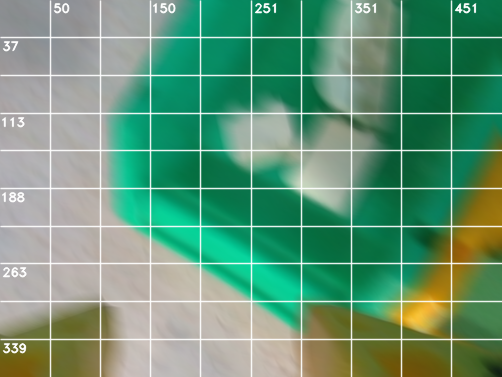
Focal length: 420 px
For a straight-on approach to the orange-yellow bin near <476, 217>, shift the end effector 3 inches right and 0 inches up.
